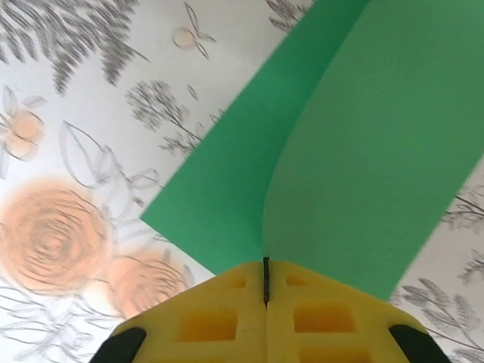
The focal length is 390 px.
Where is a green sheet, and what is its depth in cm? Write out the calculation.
Pixel: (437, 56)
Edges: (296, 28), (471, 168)
Apparent span = √((471 − 296)² + (168 − 28)²) = 224 px
Physical span ≈ 9.7 cm
Distance = focal length × physical span / apparent span = 390 × 9.7 / 224 = 16.9 cm
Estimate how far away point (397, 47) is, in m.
0.16
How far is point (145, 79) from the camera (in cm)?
15.1
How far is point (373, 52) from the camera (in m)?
0.16
